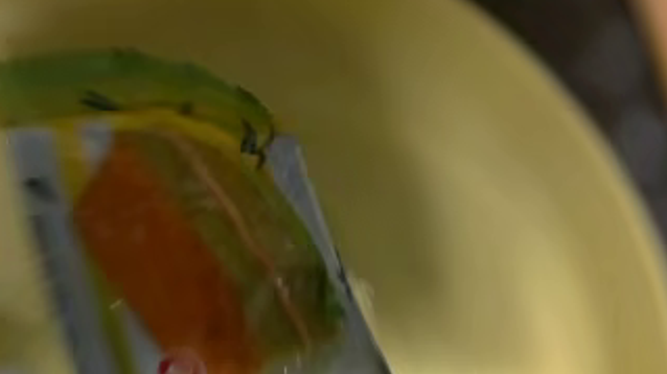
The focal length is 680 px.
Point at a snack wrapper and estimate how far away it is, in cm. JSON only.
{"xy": [218, 337], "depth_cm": 10.5}
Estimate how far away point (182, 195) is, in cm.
10.1
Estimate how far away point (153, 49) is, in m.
0.111
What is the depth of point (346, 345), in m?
0.110
